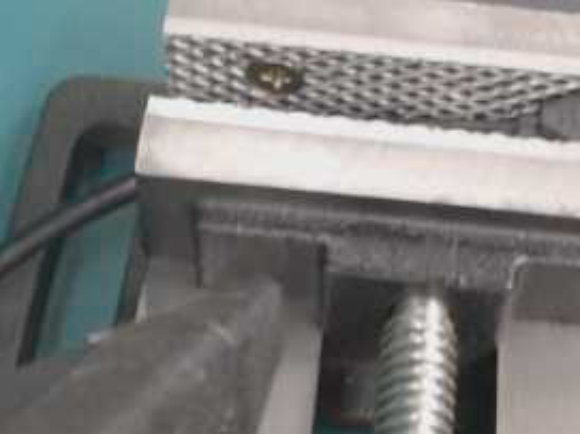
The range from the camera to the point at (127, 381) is 103 mm.
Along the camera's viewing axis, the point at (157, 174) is 241 mm out.
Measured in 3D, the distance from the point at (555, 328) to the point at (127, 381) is 167 mm.
